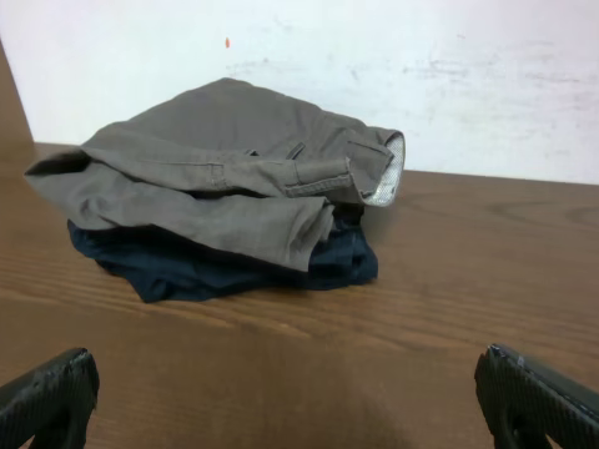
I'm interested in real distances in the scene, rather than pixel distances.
Distance (the point at <14, 135>, the point at <25, 312>): 16.8 inches
the point at <25, 312> observed depth: 13.1 inches
the point at <406, 38> depth value: 20.3 inches
